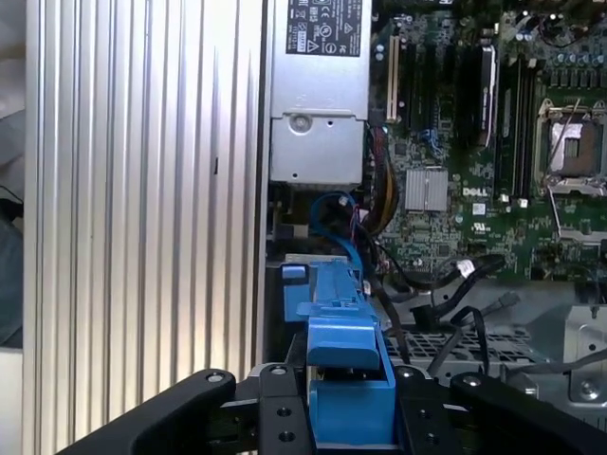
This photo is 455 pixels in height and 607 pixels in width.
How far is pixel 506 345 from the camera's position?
0.37m

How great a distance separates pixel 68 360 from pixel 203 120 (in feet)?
1.04

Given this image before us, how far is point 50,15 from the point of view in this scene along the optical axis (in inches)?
16.32

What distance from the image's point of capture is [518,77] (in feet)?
1.21

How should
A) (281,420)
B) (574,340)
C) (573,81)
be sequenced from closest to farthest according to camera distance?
(281,420)
(574,340)
(573,81)

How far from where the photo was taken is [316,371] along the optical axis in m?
0.11

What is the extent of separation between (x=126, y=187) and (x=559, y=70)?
0.49m

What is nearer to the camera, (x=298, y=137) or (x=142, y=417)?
(x=142, y=417)

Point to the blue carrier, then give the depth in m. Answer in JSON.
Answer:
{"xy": [341, 333], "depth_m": 0.114}

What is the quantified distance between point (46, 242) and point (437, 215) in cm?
43.8

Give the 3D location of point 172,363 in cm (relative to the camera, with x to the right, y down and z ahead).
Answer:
(-15.3, 15.2, 43.2)

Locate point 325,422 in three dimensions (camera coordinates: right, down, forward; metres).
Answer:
(0.006, 0.054, 0.105)

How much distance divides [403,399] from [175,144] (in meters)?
0.39

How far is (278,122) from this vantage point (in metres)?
0.25

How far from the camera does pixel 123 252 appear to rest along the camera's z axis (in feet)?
1.40

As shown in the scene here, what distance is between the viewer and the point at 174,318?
16.93 inches

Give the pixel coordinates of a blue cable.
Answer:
[316,214]

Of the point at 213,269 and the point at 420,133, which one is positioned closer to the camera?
the point at 420,133

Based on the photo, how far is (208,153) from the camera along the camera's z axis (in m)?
0.42
